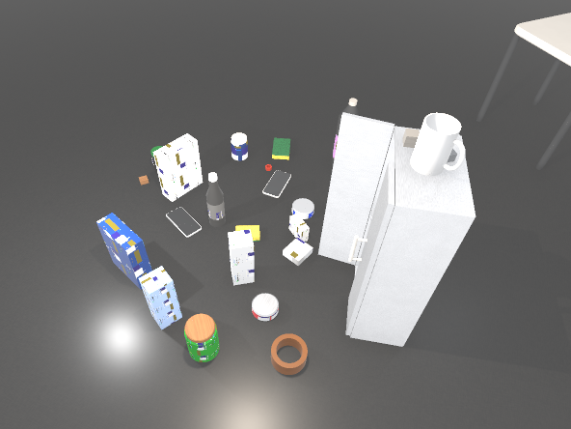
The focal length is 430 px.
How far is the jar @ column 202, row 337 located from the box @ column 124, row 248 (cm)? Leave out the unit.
35
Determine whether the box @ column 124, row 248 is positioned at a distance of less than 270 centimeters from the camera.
Yes
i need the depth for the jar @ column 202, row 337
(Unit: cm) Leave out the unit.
116
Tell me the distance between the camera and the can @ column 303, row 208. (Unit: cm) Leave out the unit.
164
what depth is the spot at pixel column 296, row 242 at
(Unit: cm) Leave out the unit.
153
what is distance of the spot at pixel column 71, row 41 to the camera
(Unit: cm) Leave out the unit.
249
